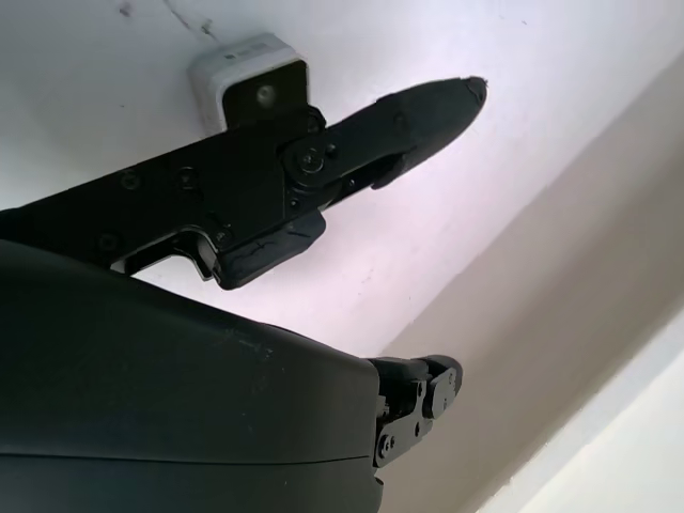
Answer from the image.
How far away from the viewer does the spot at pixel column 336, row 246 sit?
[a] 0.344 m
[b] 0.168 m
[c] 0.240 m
a
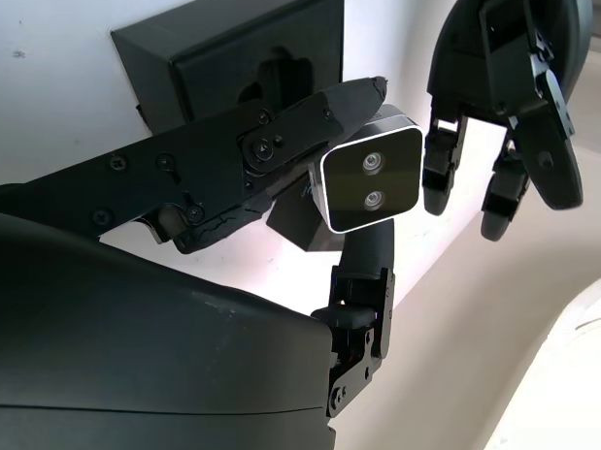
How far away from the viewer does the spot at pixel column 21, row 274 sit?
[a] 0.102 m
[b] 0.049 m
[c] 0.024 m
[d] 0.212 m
b
